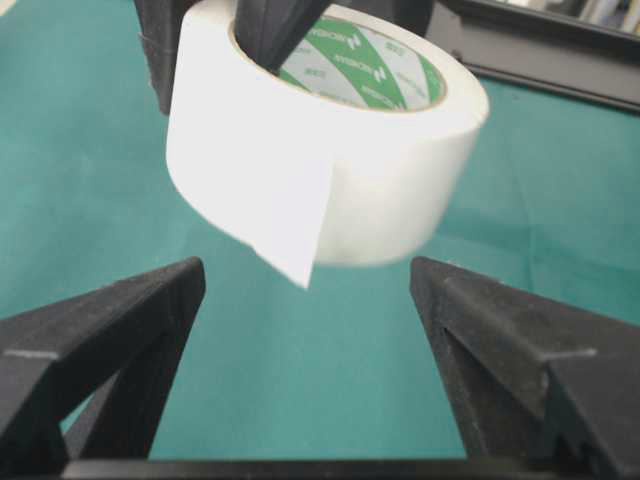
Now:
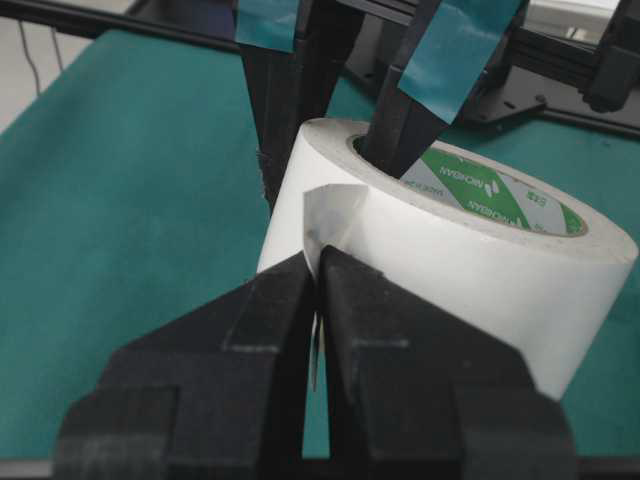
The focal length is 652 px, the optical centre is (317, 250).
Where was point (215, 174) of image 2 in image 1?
[144, 118]
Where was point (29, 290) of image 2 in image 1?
out of view
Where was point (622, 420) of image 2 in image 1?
hidden
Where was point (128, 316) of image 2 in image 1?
[59, 246]
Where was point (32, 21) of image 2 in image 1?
out of view
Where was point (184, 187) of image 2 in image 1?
[113, 129]
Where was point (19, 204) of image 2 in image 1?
out of view
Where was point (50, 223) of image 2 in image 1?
out of view
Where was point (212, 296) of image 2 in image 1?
[141, 228]
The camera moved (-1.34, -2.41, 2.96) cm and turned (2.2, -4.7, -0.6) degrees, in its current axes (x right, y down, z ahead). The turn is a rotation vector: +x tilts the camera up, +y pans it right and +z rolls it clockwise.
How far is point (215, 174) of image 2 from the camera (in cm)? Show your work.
In image 1: (144, 118)
Lens distortion: small
With the camera's turn undone = (144, 118) rotated by (-2.2, 4.7, 0.6) degrees = (202, 145)
Disparity in y = 145 - 174 = -29 px
Pixels from centre = 145 - 250 = -105 px
Depth = (focal length * move down - pixels from centre * move ahead) / disparity = (652 * (-2.41) - (-105) * 2.96) / (-29) = (-1571.32 - (-310.8)) / (-29) = -1260.52 / (-29) = 43.5 cm
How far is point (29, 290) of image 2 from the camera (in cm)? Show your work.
In image 1: out of view, so can't triangulate
Depth by eye ~ 35.0 cm
